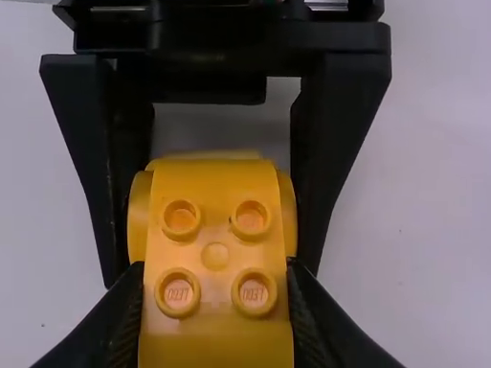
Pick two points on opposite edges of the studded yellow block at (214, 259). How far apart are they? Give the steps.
Actual size ≈ 3.9 cm
Edge pixels: (130, 259), (286, 259)
Size in the image = 286 − 130 = 156 px
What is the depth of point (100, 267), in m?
0.141
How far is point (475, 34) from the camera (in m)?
0.203
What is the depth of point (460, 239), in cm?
14.5
